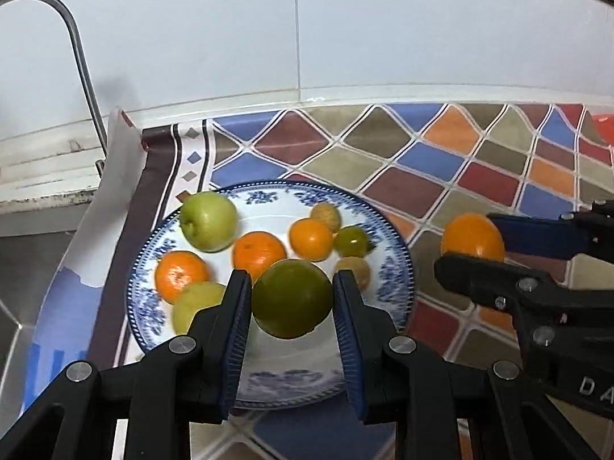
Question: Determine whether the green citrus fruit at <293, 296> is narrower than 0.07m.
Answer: Yes

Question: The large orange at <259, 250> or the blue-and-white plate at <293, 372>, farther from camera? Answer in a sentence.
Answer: From the camera's viewpoint, the farther of the large orange at <259, 250> and the blue-and-white plate at <293, 372> is the large orange.

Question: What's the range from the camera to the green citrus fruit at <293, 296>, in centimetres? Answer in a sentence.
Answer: Measured from the camera, the green citrus fruit at <293, 296> is 11.0cm away.

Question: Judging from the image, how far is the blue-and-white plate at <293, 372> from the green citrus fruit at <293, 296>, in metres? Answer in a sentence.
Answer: A string stretched from the blue-and-white plate at <293, 372> to the green citrus fruit at <293, 296> would measure 0.111m.

